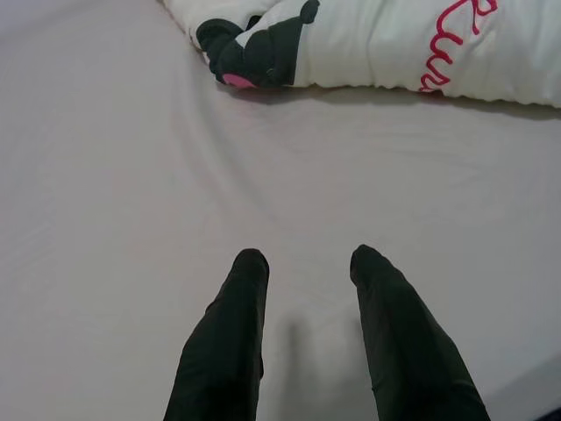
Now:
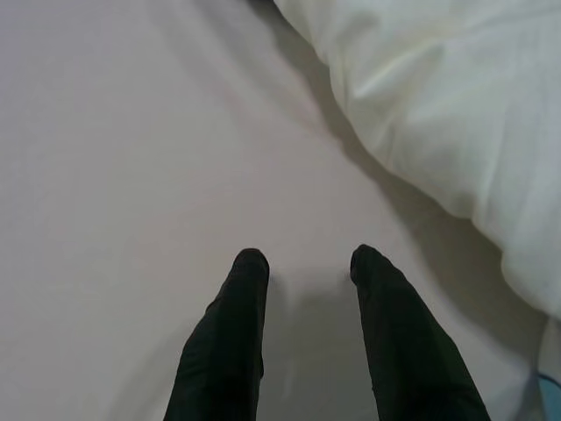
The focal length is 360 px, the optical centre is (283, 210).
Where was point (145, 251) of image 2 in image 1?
[145, 309]
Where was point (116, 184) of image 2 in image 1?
[130, 257]
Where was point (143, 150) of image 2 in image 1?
[153, 232]
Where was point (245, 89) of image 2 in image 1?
[232, 188]
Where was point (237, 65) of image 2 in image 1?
[229, 169]
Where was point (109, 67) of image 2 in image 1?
[137, 167]
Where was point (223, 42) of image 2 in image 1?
[221, 151]
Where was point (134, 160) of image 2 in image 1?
[146, 239]
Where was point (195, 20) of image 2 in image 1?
[203, 133]
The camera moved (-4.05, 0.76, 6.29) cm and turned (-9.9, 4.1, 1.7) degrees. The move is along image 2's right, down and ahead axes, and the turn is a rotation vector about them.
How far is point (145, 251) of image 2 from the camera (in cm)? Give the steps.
Same point in image 1: (145, 309)
Lens distortion: small
Without the rotation = (145, 309) rotated by (9.9, -4.1, -1.7) degrees = (122, 251)
Shift in x = 122 - 145 = -23 px
Pixels from centre = 122 - 283 = -161 px
Depth = (focal length × move right - pixels from centre × move ahead) / shift = (360 × (-4.05) - (-161) × 6.29) / (-23) = (-1458 - (-1012.69)) / (-23) = -445.31 / (-23) = 19.4 cm
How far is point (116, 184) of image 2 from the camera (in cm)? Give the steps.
Same point in image 1: (130, 257)
Lens distortion: small
Without the rotation = (130, 257) rotated by (9.9, -4.1, -1.7) degrees = (101, 200)
Shift in y = 200 - 184 = 16 px
Pixels from centre = 200 - 210 = -10 px
Depth = (focal length × move down - pixels from centre × move ahead) / shift = (360 × 0.76 - (-10) × 6.29) / 16 = (273.6 - (-62.9)) / 16 = 336.5 / 16 = 21.0 cm
